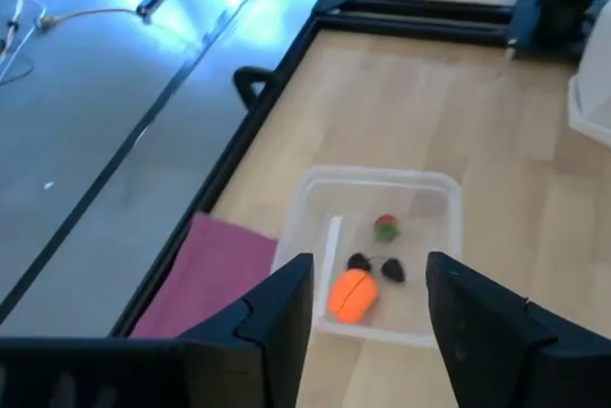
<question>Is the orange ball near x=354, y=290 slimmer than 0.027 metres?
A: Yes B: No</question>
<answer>B: No</answer>
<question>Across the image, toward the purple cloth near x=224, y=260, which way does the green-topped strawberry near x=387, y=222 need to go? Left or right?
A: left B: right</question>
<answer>A: left</answer>
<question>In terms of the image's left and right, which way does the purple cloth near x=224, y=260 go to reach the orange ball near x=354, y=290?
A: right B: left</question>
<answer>A: right</answer>
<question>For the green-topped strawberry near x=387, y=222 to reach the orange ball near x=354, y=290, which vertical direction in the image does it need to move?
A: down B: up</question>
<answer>A: down</answer>
